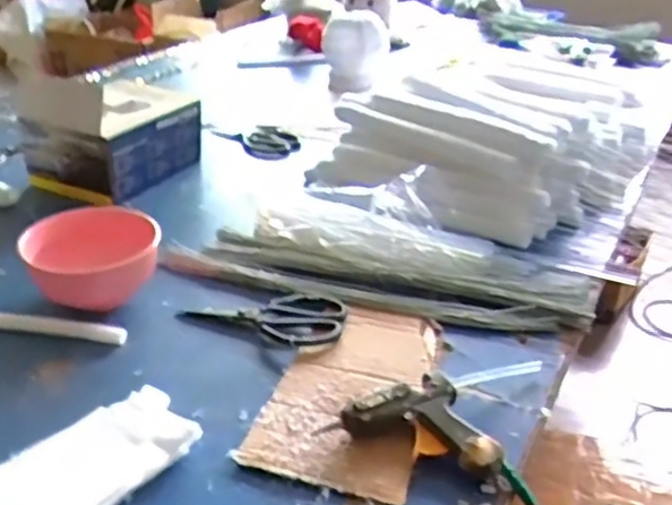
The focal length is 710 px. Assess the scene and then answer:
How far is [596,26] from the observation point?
1.467m

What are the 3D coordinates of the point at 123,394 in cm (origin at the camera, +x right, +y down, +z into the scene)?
(-20.4, 13.7, 68.3)

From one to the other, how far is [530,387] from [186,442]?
1.073 ft

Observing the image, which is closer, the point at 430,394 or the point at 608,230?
the point at 430,394

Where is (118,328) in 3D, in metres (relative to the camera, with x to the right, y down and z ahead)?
(-0.231, 0.081, 0.751)

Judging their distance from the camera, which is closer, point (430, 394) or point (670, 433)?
point (430, 394)

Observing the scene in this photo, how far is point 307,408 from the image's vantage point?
65.7 centimetres

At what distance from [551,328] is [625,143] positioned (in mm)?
387

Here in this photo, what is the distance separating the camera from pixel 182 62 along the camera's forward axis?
1640 millimetres

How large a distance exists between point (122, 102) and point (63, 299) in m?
0.438

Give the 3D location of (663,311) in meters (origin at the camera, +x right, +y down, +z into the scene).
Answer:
(0.816, 0.148, 1.765)

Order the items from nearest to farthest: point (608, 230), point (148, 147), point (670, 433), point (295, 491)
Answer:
point (295, 491), point (608, 230), point (148, 147), point (670, 433)

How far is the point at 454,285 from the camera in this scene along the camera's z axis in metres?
0.814

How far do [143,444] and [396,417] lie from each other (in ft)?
0.715

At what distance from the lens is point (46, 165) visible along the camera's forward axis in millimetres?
1055

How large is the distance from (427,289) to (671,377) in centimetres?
107.9

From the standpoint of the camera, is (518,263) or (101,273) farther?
(518,263)

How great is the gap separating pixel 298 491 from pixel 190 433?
0.107 metres

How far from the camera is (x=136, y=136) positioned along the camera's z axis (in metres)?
1.045

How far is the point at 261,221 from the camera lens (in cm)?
91.9

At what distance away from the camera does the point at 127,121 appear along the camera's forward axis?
3.467 ft

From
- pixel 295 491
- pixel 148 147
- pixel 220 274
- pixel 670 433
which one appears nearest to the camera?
pixel 295 491

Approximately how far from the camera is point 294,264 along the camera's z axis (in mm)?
862
